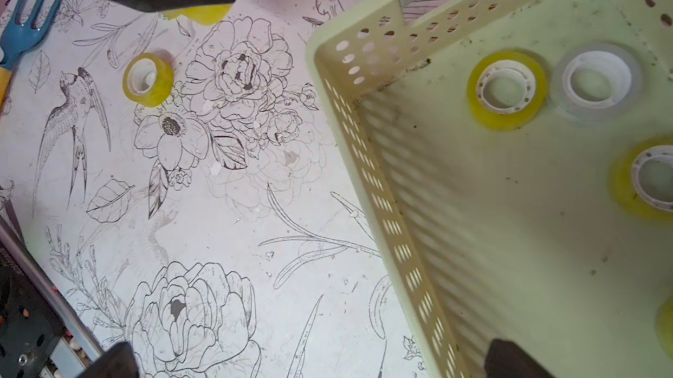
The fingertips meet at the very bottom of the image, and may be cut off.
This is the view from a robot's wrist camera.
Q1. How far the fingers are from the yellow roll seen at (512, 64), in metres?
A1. About 0.233 metres.

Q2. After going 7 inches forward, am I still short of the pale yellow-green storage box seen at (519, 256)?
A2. No.

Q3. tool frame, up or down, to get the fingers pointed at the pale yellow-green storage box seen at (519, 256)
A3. Down.

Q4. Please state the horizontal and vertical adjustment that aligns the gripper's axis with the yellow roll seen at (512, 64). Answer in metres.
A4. 0.134 metres to the right, 0.030 metres up.

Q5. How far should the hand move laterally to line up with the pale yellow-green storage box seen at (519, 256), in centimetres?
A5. 13.3 centimetres to the right.

